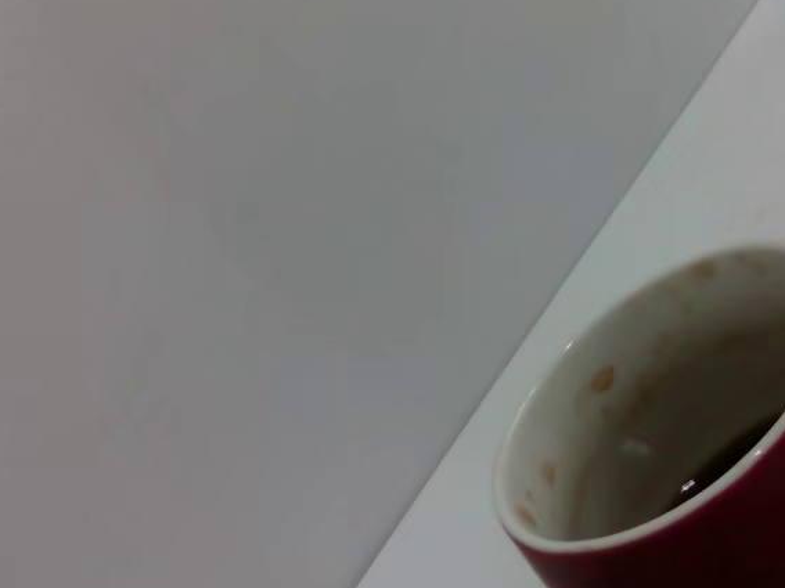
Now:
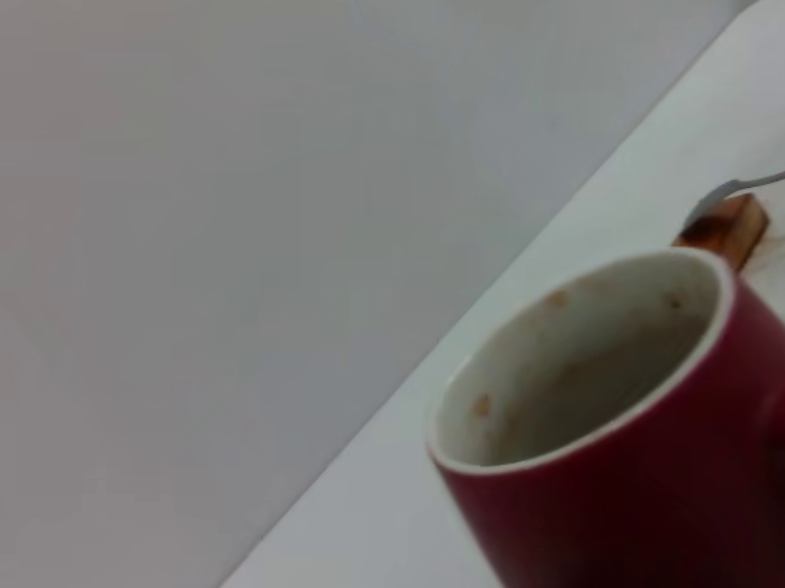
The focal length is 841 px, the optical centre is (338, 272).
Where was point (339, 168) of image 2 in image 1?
[492, 30]
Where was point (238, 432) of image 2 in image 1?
[432, 309]
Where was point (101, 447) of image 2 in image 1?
[309, 334]
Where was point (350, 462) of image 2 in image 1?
[548, 326]
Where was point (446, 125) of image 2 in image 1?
out of view
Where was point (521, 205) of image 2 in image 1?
[682, 44]
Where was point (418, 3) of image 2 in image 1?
out of view
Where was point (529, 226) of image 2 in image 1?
[694, 65]
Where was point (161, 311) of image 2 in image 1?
[342, 198]
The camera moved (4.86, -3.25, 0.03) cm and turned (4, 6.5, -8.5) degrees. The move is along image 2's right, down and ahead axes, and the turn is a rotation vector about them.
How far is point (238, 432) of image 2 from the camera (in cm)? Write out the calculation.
Match in image 1: (432, 309)
Lens distortion: small
With the camera's turn undone = (432, 309) rotated by (-4, -6.5, 8.5) degrees = (326, 374)
Disparity in x = 326 - 238 = 88 px
Pixels from centre = 326 - 338 = -12 px
Depth = (focal length · move right - pixels from centre · move ahead) / disparity = (841 · 4.86 - (-12) · 0.03) / 88 = (4087.26 - (-0.36)) / 88 = 4087.62 / 88 = 46.5 cm
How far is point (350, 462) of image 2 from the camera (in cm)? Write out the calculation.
Match in image 1: (548, 326)
Lens distortion: small
With the camera's turn undone = (548, 326) rotated by (-4, -6.5, 8.5) degrees = (436, 407)
Disparity in x = 436 - 350 = 86 px
Pixels from centre = 436 - 338 = 98 px
Depth = (focal length · move right - pixels from centre · move ahead) / disparity = (841 · 4.86 - 98 · 0.03) / 86 = (4087.26 - 2.94) / 86 = 4084.32 / 86 = 47.5 cm
